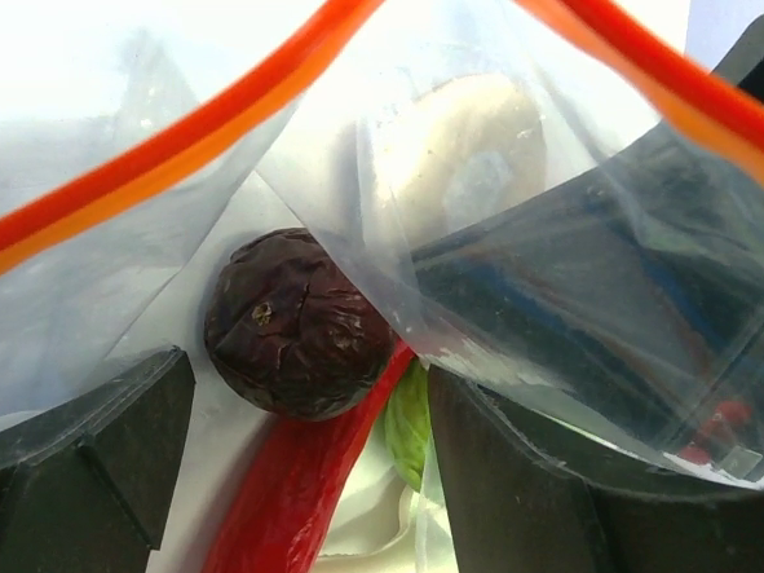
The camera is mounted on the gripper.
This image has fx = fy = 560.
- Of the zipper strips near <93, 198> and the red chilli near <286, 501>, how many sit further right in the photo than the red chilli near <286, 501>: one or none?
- none
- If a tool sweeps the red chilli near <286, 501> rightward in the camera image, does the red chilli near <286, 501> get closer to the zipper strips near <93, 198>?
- no
